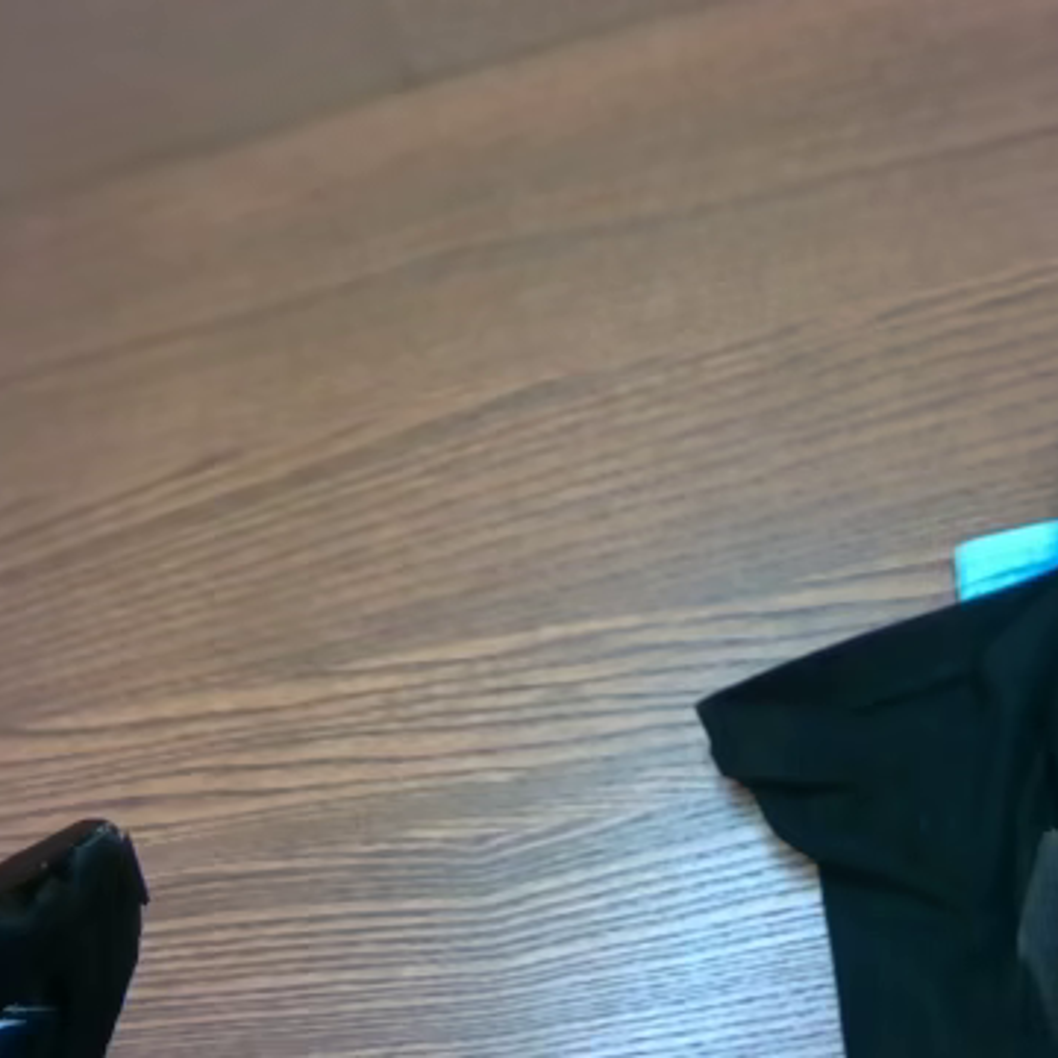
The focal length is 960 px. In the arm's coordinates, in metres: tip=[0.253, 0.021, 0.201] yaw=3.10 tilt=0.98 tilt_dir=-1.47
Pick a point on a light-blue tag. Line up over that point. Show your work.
Light-blue tag: at (1009, 553)
Where the gripper would land: (736, 1020)
Gap right in the image ≈ 0.103 m
Gap up in the image ≈ 0.139 m
Image right, in the arm's axes = (cos(yaw), sin(yaw)) = (cos(3.10), sin(3.10)) = (-0.999, 0.042)
Image up, in the arm's axes = (-sin(yaw), cos(yaw)) = (-0.042, -0.999)
Move = gap right * image right + gap up * image up = 0.103 * (-0.999, 0.042) + 0.139 * (-0.042, -0.999) = (-0.109, -0.135) m
Target = tip + move = (0.253, 0.021) + (-0.109, -0.135) = (0.144, -0.114) m
Distance to move = sqrt((-0.109)^2 + (-0.135)^2) = 0.174 m
Lined up before moving (within 0.02 m)? 0.174 >= 0.02, so no
